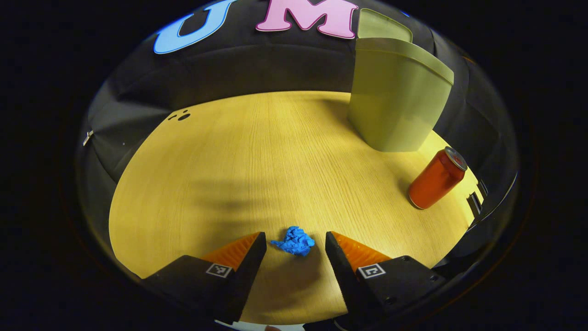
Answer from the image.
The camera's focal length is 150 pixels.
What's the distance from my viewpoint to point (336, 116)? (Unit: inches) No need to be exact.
15 inches
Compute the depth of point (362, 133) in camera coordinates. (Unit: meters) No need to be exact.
0.30 meters
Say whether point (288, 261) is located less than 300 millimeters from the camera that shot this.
Yep
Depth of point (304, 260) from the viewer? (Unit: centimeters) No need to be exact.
13 centimeters
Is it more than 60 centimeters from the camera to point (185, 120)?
Nope
